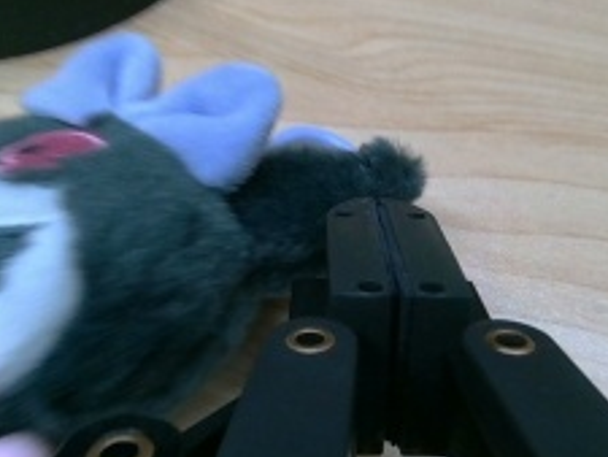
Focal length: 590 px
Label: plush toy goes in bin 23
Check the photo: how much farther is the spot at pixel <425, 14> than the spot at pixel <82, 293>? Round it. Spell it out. Ten centimetres
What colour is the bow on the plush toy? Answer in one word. Blue
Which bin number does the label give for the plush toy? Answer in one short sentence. The label says the plush toy goes in bin 23.
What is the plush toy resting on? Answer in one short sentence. The plush toy is resting on a light wood-grain surface.
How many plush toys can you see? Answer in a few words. Just one.
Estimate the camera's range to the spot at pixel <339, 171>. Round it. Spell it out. Eleven centimetres
